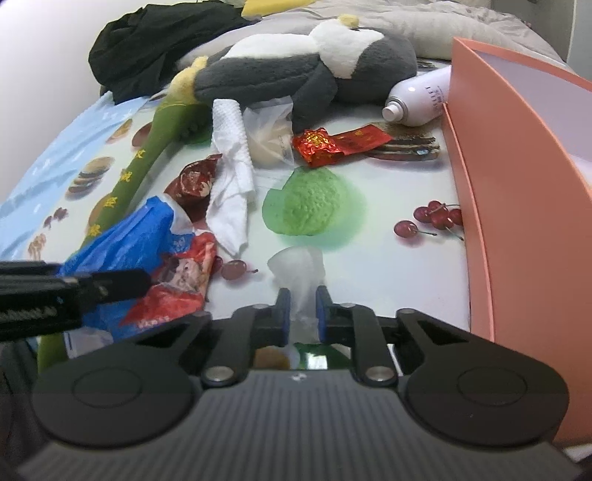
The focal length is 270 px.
> I'd like to know which is nearer the camera: the small white crumpled wad seen at (296, 263) or the printed tablecloth seen at (388, 266).
The small white crumpled wad is closest.
> Which one is closer up, pixel (241, 187) or the red snack wrapper seen at (178, 281)?
the red snack wrapper seen at (178, 281)
> Is the tall pink box seen at (518, 178) nearer than 200 mm to the camera or not?
Yes
